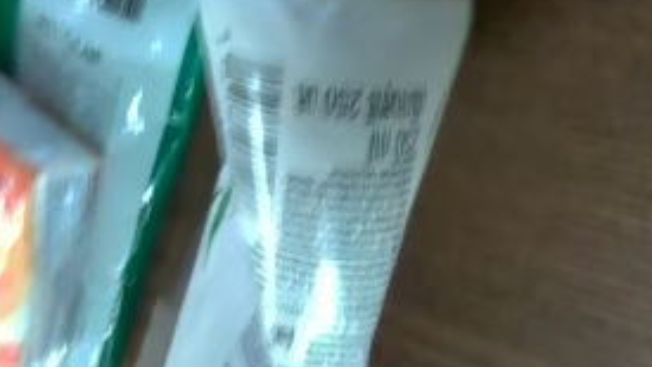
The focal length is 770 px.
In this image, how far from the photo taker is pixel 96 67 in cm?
18.6

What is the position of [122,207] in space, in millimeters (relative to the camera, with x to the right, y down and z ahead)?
(-54, 6, 199)

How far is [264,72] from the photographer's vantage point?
4.63 inches

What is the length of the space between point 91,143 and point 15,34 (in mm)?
36

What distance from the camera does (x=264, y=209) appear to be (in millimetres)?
126

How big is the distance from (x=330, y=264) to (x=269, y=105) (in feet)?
0.09

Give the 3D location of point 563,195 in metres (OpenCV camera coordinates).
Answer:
(0.046, 0.003, 0.157)

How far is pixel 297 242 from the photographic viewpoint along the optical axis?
4.93 inches

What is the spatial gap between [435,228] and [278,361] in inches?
2.09

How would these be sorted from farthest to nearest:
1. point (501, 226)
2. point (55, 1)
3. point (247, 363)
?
1. point (55, 1)
2. point (501, 226)
3. point (247, 363)

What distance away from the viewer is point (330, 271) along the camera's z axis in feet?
0.41

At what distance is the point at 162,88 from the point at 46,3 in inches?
1.48

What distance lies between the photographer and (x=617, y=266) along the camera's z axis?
0.15m

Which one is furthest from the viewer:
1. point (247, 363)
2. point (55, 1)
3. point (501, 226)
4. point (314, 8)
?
point (55, 1)

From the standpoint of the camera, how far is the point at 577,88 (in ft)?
0.49

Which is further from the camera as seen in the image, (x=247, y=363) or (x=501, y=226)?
(x=501, y=226)

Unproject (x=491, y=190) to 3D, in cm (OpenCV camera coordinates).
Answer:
(3.4, 0.2, 16.4)

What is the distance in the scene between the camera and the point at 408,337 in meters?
0.18

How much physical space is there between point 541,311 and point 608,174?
3.2 centimetres

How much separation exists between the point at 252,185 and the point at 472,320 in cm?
7.1

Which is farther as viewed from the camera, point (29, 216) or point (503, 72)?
point (29, 216)

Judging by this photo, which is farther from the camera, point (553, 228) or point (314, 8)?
point (553, 228)

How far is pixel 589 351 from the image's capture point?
16.2 cm
